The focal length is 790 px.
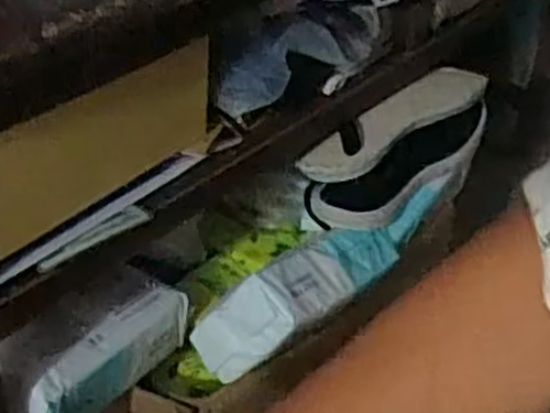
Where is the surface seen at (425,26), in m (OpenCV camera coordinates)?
(0.152, -0.182, 0.812)

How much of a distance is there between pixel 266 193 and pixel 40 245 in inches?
12.67

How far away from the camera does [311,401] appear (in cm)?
33.6

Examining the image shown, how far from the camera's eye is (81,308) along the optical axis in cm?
61.2

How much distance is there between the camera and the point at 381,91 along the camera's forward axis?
0.77 meters

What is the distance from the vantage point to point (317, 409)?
333 millimetres

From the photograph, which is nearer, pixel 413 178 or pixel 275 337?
pixel 275 337

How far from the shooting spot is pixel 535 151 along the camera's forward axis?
1.30m

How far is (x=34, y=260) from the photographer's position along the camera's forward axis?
0.50 metres

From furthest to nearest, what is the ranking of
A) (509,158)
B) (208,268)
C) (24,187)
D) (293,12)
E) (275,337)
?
(509,158) → (208,268) → (293,12) → (275,337) → (24,187)

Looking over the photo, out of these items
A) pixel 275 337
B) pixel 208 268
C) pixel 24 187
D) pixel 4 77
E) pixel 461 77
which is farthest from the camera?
pixel 461 77

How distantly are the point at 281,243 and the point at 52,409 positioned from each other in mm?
292

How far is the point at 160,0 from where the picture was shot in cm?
46.0

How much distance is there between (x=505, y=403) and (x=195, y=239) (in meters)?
0.46

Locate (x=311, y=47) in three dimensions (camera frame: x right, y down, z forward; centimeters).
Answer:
(3.1, -13.5, 67.3)

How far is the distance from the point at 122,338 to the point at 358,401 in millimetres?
327

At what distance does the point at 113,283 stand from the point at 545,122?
85.4 centimetres

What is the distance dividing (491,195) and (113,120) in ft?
2.91

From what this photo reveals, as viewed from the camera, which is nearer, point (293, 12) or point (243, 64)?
point (243, 64)

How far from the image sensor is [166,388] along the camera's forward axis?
0.73 metres

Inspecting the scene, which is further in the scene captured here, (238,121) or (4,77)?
(238,121)

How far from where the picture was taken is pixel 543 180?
0.35 meters

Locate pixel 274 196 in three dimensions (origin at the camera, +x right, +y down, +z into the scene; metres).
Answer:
(-0.001, -0.010, 0.790)
